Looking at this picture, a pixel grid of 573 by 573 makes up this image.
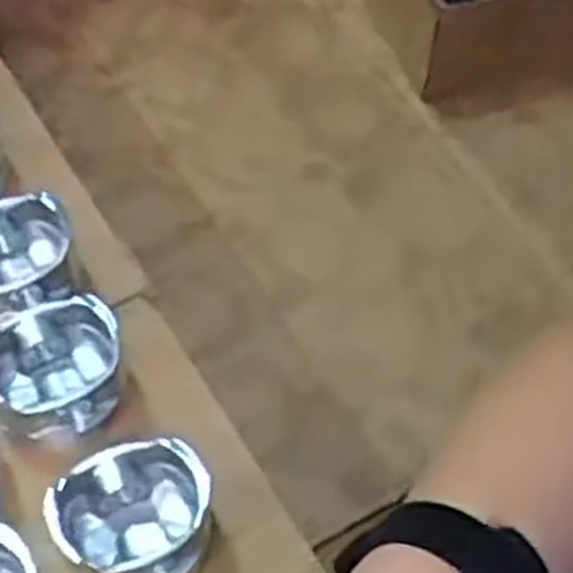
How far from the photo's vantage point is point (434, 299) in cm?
76.9

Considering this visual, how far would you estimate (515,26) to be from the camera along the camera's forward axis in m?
0.81

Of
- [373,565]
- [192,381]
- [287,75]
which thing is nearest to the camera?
[373,565]

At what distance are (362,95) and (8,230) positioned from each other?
357 mm

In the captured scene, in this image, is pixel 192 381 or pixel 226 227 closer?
pixel 192 381

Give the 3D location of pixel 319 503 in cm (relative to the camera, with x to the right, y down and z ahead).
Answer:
(2.1, 14.0, 68.4)

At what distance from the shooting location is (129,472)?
20.40 inches

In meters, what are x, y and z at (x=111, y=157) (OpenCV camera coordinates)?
(-0.136, -0.100, 0.824)

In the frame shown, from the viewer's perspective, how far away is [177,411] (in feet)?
1.93

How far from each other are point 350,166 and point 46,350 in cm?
31.5

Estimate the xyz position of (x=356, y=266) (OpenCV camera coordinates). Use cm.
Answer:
(5.0, -1.4, 77.2)

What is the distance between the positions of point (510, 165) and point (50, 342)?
1.288 feet

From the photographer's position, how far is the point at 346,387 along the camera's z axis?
728 millimetres

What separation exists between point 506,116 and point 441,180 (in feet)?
0.28

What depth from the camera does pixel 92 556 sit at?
0.53 m

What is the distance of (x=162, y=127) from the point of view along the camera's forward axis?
0.84 metres

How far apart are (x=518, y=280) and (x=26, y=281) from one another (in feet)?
1.21

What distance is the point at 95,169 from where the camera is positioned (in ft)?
2.70

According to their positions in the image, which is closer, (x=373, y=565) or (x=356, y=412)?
(x=373, y=565)

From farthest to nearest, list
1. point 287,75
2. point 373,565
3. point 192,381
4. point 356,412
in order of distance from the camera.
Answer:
1. point 287,75
2. point 356,412
3. point 192,381
4. point 373,565

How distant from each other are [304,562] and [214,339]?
0.23 meters

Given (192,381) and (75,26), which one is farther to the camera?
(75,26)

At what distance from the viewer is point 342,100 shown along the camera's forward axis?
33.81 inches
